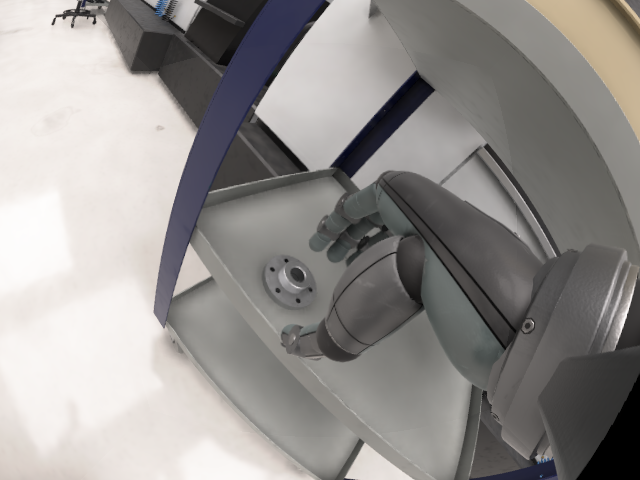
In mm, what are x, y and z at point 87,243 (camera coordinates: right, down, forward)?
(-724, 11, 544)

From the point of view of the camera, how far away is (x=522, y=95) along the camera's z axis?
116mm

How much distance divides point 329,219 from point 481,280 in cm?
15.2

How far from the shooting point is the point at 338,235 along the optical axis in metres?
0.212

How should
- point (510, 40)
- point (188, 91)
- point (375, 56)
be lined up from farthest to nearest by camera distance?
point (188, 91), point (375, 56), point (510, 40)

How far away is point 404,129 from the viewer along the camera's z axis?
2.044 ft

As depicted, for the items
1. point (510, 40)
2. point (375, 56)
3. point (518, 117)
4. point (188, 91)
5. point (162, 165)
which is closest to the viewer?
point (510, 40)

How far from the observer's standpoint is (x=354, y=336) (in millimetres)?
99

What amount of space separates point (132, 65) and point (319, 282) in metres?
1.903

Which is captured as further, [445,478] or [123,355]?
[123,355]

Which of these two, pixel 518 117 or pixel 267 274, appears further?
pixel 267 274

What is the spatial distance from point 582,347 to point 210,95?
1.393 metres

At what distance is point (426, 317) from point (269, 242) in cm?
37.9

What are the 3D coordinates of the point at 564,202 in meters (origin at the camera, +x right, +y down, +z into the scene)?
(0.272, -0.042, 0.182)

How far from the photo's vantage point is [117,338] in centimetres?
47.9

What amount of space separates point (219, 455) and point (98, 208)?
2.812 feet

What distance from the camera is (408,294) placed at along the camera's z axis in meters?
0.086

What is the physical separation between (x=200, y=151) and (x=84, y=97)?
1.455 m

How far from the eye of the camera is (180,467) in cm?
37.0

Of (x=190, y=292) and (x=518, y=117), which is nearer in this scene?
(x=518, y=117)

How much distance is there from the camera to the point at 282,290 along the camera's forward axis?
311 mm

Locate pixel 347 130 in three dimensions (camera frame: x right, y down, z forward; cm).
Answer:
(8.3, -33.1, 70.7)

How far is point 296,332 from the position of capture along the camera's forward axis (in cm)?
14.8
